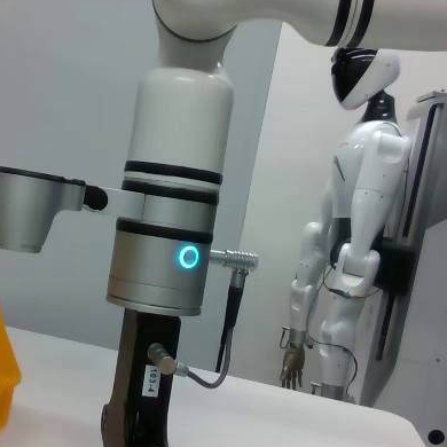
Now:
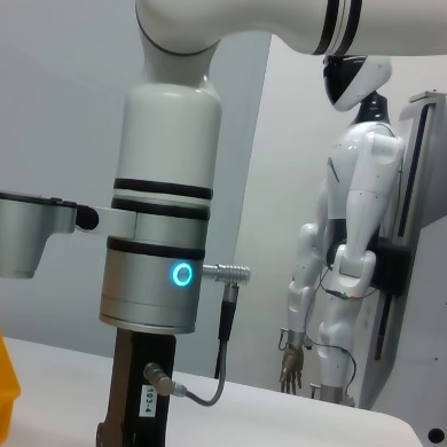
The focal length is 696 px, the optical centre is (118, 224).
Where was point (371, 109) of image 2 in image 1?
[379, 108]
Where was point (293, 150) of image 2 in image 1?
[299, 149]
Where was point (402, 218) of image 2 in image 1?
[407, 218]
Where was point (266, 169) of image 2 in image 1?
[271, 166]
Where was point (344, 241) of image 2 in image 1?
[348, 240]
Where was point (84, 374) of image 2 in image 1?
[86, 365]
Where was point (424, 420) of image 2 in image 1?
[425, 420]
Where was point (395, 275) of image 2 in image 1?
[399, 275]
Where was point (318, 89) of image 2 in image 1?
[324, 91]
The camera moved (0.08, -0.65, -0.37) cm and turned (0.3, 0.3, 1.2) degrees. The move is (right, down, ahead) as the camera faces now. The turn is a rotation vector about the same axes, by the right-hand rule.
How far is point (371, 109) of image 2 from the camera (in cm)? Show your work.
Same point in image 1: (379, 108)
Lens distortion: small
With the camera's turn undone = (379, 108) rotated by (-0.3, -0.3, -1.2) degrees = (372, 107)
Shift in y = 107 - 109 = -2 px, too small to triangulate
Depth by eye ≈ 203.5 cm
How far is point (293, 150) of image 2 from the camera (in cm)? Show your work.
Same point in image 1: (299, 149)
Lens distortion: small
With the camera's turn undone = (299, 149) rotated by (-0.3, -0.3, -1.2) degrees = (293, 149)
Shift in y = 149 - 150 = -1 px, too small to triangulate
Depth by eye ≈ 265.6 cm
